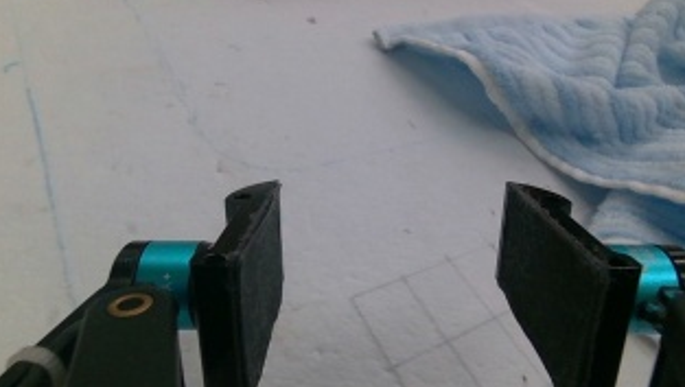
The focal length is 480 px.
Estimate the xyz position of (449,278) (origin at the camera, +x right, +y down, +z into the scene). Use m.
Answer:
(0.035, 0.028, 0.156)

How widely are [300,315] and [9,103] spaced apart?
0.454 feet

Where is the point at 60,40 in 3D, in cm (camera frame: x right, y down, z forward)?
(-12.7, -6.9, 21.3)

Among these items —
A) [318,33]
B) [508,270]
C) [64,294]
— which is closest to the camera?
[508,270]

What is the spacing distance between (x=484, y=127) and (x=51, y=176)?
0.180 m

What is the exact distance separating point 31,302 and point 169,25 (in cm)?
16.2

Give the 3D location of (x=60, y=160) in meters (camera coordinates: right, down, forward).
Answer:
(-0.096, -0.011, 0.162)

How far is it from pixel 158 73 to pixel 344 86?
0.276 ft

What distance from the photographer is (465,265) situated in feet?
0.529

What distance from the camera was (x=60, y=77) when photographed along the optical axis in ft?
0.638

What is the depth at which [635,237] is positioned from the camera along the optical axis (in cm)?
17.9

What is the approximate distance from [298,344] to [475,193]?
98 millimetres

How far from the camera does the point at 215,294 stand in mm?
71

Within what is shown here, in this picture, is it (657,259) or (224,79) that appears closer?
(657,259)

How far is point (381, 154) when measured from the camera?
197 millimetres

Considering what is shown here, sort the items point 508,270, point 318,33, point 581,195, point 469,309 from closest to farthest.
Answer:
point 508,270 → point 469,309 → point 581,195 → point 318,33

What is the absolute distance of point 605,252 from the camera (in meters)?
0.074

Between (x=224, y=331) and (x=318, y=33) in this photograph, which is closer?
(x=224, y=331)

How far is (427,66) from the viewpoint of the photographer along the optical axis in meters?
0.260

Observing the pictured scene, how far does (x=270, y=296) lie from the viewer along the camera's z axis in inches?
3.51

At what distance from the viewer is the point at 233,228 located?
0.266ft

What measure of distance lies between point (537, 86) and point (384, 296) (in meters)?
0.126

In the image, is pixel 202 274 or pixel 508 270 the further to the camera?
pixel 508 270
